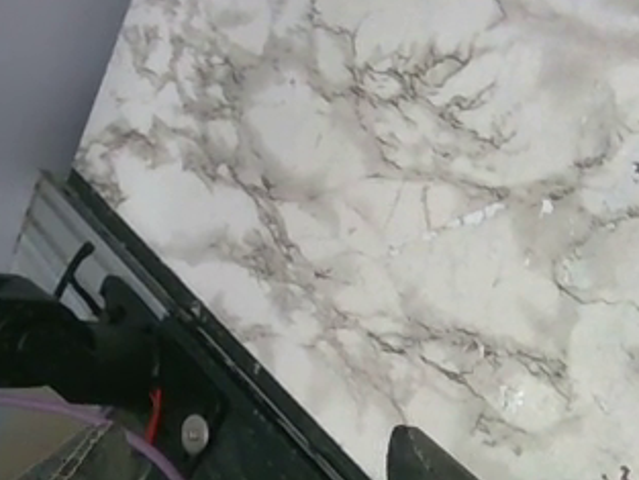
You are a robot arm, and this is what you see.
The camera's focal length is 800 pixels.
- Which is further off, the spot at (256, 225) or the spot at (546, 219)?
- The spot at (256, 225)
- Guess how far the spot at (241, 456) is from the lens.
- 52.1 centimeters
- Range to the spot at (441, 344)?
- 42.6 centimeters
